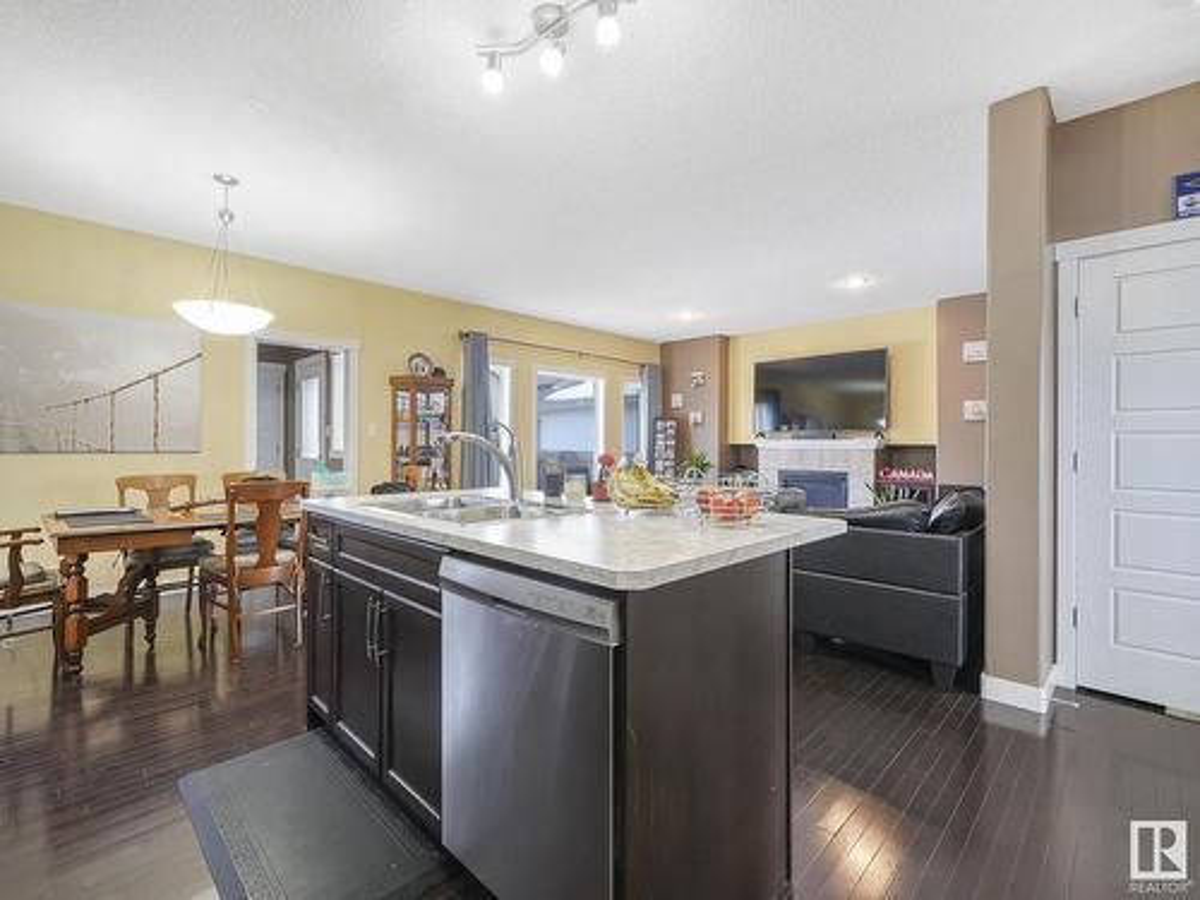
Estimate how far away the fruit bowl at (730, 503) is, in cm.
157.9
